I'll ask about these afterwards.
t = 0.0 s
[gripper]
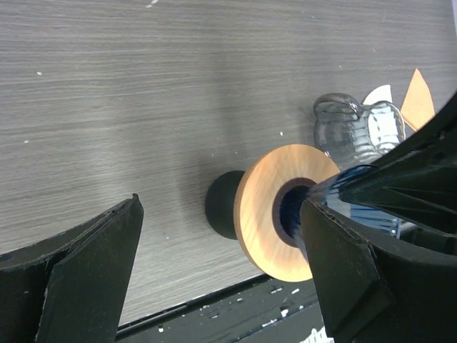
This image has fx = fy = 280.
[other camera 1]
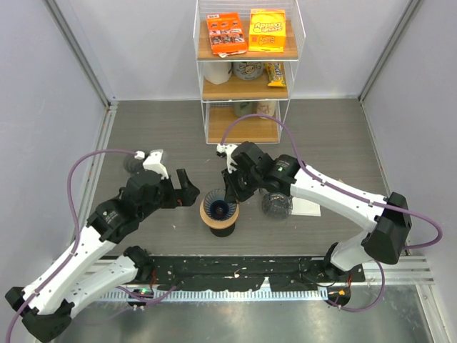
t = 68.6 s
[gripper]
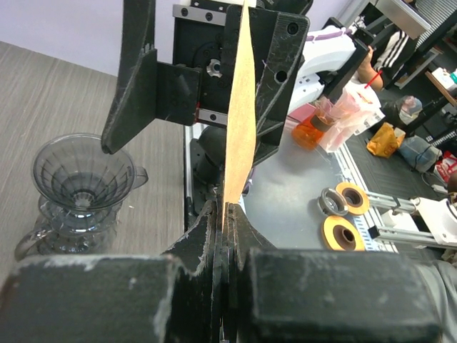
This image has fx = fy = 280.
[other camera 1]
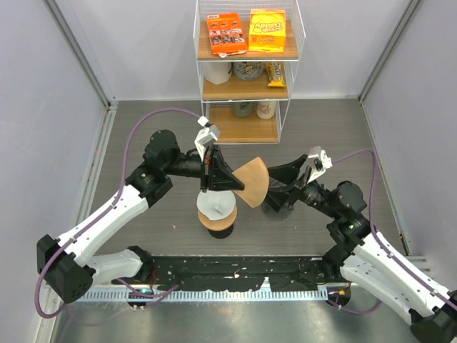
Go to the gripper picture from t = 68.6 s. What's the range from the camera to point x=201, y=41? roughly 230 mm
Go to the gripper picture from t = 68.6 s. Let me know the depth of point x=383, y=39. roughly 1159 mm
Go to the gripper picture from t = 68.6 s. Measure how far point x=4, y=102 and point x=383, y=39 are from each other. roughly 1311 mm
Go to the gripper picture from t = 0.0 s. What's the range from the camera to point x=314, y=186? roughly 238 mm
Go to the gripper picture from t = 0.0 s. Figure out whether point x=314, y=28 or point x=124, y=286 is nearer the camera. point x=124, y=286
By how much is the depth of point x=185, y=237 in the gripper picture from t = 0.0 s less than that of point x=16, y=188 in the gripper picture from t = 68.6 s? 81 mm
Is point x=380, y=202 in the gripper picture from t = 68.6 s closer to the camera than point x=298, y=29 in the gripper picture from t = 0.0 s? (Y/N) N
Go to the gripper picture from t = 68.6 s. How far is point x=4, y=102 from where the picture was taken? roughly 503 mm
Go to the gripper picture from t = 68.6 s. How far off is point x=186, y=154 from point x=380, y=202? roughly 595 mm
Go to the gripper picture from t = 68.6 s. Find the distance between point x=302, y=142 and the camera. roughly 848 mm
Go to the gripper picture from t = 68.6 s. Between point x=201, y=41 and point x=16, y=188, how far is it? roughly 386 mm
